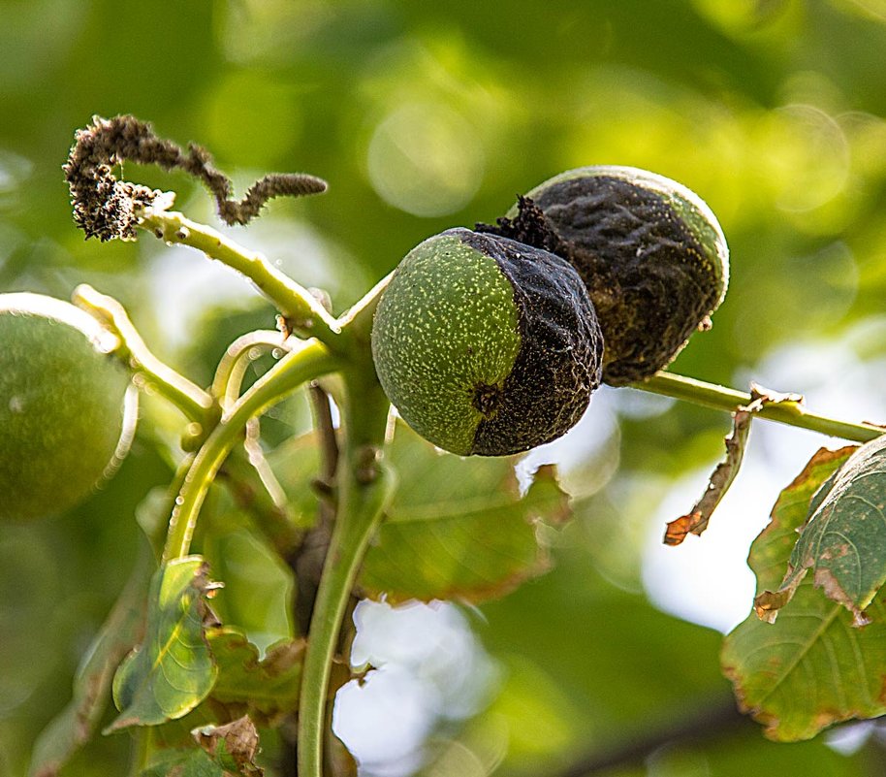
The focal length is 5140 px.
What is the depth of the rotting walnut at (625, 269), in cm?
104.2
